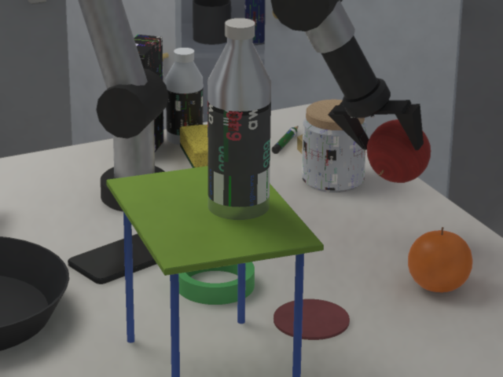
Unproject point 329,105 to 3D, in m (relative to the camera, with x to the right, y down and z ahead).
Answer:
(0.110, -0.117, 2.097)

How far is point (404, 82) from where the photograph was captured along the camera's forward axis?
3267 mm

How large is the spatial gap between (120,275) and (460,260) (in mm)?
420

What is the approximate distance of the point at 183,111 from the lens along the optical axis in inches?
87.31

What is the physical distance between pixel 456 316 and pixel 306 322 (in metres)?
0.183

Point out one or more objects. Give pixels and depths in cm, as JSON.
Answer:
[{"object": "marker", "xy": [284, 140], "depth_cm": 223.3}, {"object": "coaster", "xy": [315, 319], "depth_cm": 176.4}]

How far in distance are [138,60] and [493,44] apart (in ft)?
9.584

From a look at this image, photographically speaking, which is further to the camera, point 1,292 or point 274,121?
point 274,121

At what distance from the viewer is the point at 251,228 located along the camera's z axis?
1546mm

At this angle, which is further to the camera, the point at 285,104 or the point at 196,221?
the point at 285,104

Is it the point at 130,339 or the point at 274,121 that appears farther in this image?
the point at 274,121

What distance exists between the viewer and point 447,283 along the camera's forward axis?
1802 mm

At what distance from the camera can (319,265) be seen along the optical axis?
1895 mm

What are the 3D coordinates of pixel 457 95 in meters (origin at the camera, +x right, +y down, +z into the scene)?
(0.600, -0.271, 4.332)

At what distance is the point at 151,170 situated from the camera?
2.035 meters

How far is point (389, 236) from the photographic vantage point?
1.973 metres

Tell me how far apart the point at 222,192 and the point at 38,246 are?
1.224 ft

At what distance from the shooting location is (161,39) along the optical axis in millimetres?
2178
